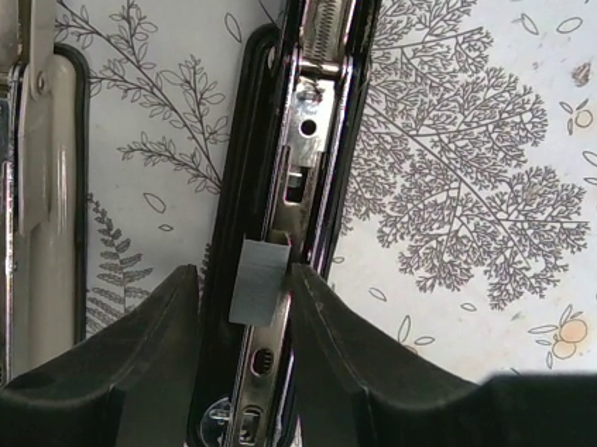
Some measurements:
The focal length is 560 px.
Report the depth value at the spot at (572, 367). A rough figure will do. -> 213 millimeters.
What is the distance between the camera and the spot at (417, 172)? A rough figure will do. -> 181 millimeters.
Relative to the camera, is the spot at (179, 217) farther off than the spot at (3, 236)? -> Yes.
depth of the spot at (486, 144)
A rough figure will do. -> 180 millimeters.
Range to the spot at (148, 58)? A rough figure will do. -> 159 millimeters.
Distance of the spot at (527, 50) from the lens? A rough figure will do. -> 171 millimeters.
